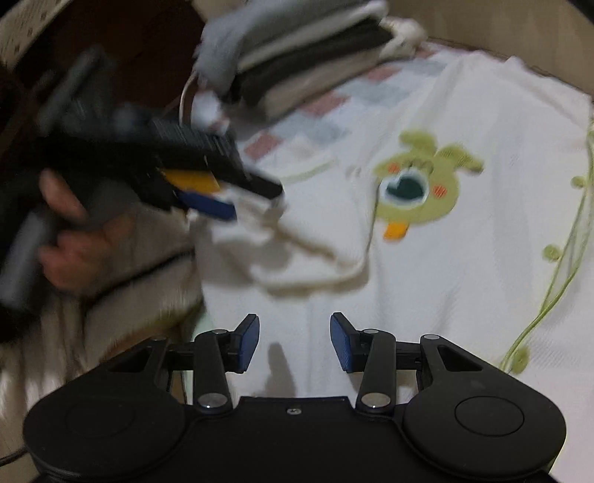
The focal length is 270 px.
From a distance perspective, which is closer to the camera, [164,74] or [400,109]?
[400,109]

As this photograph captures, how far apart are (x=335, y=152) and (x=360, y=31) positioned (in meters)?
0.307

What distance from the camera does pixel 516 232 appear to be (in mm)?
167

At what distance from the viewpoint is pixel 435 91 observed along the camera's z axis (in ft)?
0.997

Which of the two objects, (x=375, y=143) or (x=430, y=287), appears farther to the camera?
(x=375, y=143)

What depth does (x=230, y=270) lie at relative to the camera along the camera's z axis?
9.73 inches

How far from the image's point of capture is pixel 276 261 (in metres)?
0.234

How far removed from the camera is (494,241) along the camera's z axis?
173mm

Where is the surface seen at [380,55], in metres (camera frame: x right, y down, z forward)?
(0.171, -0.405, 0.405)

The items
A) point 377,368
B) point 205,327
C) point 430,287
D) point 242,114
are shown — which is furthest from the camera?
point 242,114

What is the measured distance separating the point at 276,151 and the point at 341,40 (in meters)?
0.259

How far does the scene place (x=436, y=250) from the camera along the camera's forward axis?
19.2 centimetres

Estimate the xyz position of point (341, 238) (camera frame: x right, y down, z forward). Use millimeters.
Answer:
(40, -20, 223)

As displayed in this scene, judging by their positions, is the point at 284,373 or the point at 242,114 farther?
the point at 242,114

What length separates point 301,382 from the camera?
18.2 cm

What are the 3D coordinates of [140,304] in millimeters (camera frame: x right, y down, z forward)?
(-127, 34, 203)

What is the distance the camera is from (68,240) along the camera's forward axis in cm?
13.8

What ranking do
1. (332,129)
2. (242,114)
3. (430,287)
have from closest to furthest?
(430,287) → (332,129) → (242,114)

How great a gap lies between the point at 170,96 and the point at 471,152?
741 mm

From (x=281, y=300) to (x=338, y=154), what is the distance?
18.7 centimetres

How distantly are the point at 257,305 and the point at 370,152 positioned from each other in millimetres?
206

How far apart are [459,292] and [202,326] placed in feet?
0.711

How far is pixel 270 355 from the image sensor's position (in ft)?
0.664
